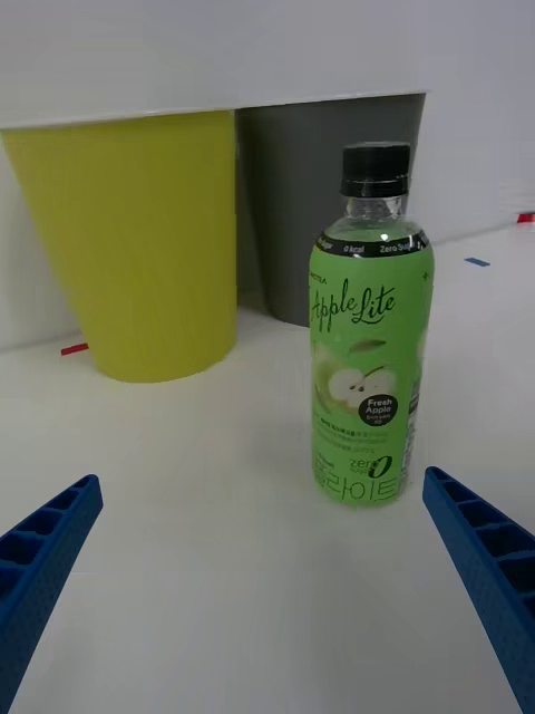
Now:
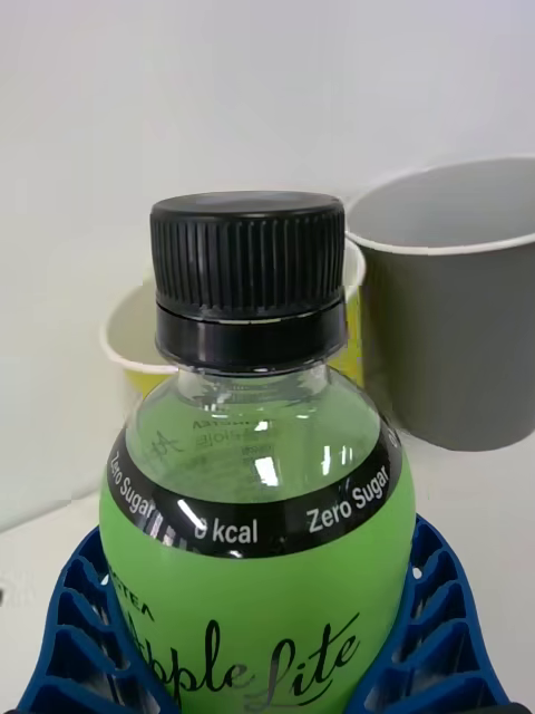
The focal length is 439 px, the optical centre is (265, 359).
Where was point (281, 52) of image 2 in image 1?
out of view
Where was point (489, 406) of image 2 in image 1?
hidden
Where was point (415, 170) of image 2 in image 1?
[295, 98]
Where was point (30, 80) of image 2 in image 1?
out of view
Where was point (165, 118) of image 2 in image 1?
out of view
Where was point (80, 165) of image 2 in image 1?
out of view
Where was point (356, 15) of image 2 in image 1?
out of view
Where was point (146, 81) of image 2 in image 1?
out of view
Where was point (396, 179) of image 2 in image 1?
[279, 101]
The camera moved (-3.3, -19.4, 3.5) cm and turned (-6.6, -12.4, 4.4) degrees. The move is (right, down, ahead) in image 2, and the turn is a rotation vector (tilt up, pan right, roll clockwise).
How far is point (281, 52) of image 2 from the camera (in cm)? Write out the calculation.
In image 1: out of view, so can't triangulate
Depth by eye ≈ 36.8 cm
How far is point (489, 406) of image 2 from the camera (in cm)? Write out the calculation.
In image 1: hidden, so can't triangulate
Depth by eye ≈ 38.9 cm
